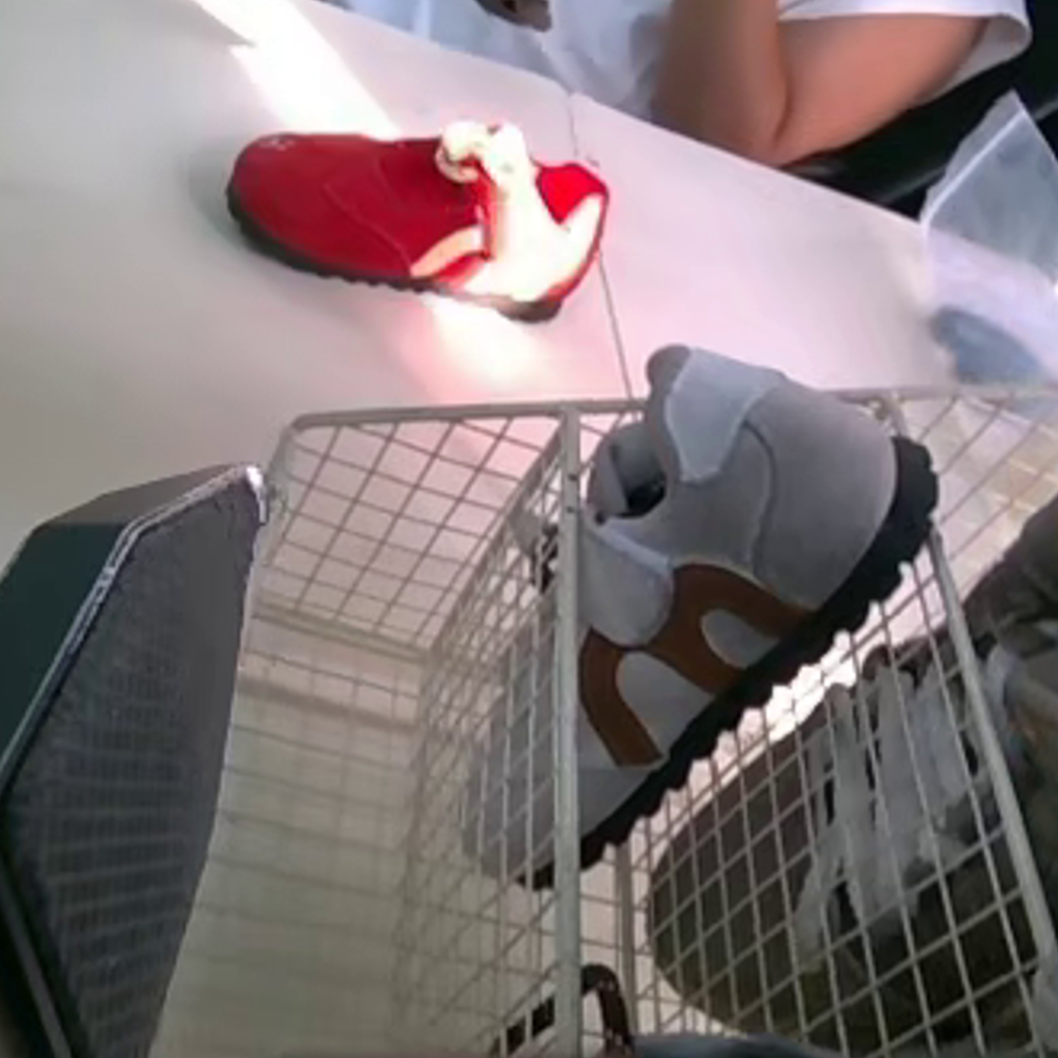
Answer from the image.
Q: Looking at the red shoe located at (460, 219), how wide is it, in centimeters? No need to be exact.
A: 6 centimeters.
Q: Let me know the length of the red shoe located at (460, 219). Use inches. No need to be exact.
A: 6 inches.
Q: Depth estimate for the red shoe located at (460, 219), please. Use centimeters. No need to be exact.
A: 51 centimeters.
